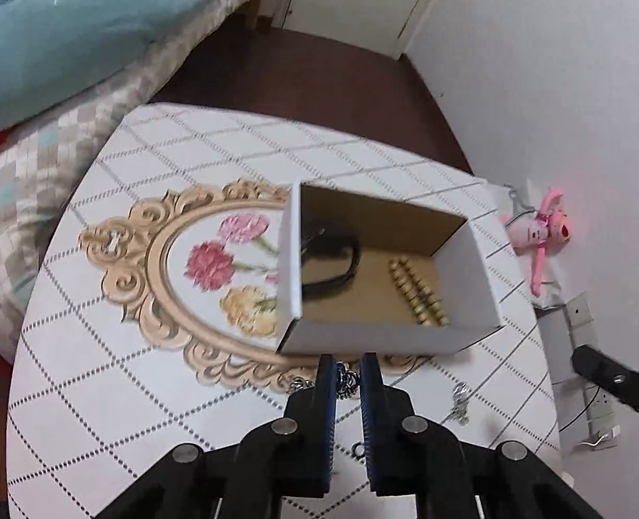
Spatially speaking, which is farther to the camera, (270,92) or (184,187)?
(270,92)

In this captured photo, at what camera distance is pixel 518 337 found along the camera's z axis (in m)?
0.326

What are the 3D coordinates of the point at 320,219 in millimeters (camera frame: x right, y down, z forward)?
(0, -36, 288)

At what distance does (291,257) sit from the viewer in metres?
0.213

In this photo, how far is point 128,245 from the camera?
0.837ft

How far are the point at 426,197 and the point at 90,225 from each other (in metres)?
0.400

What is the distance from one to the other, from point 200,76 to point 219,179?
1225mm

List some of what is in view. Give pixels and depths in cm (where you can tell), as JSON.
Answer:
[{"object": "silver chain", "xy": [346, 387]}, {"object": "small black ring", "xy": [359, 451]}, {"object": "floral medallion", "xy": [217, 284], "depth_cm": 26.3}, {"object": "white cardboard box", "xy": [384, 339], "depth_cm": 23.2}]

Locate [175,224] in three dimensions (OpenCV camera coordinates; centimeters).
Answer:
(-13.6, -3.4, 28.1)

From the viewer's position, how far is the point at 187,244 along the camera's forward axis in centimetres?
27.4

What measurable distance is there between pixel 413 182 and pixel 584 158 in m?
0.715

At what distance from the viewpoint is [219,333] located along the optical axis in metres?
0.241

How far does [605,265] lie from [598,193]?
0.202 m

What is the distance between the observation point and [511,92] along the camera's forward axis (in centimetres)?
97.5

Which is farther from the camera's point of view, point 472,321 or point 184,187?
point 184,187

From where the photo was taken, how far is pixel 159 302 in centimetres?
23.9

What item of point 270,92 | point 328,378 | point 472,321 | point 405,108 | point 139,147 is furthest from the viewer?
point 405,108

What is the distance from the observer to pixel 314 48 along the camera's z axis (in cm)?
169.4
